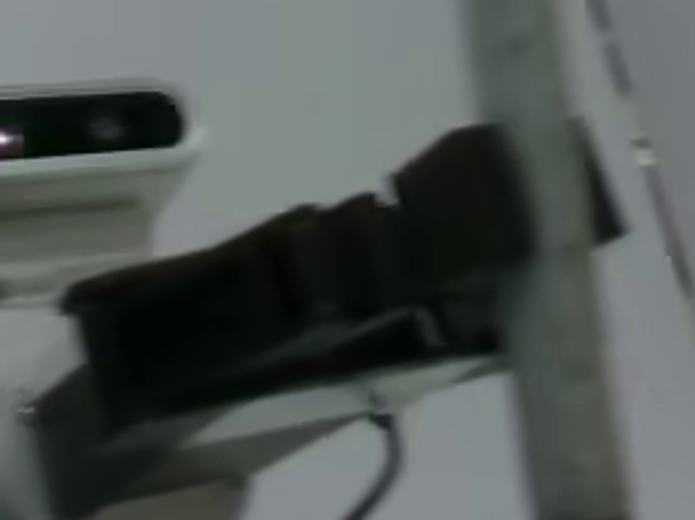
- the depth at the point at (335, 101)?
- ~35.6 inches
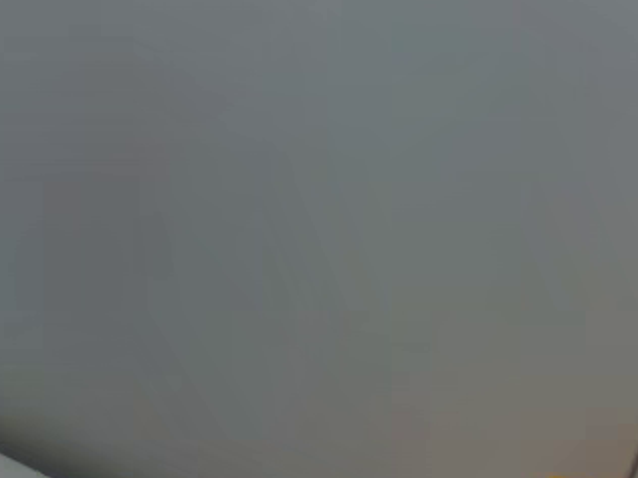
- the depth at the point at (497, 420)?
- ~14.6 inches
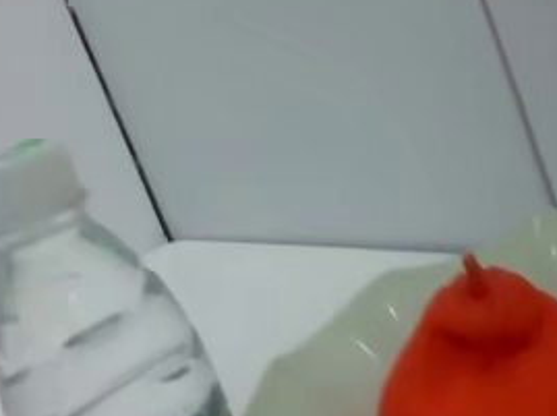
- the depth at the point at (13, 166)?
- ~13.6 inches
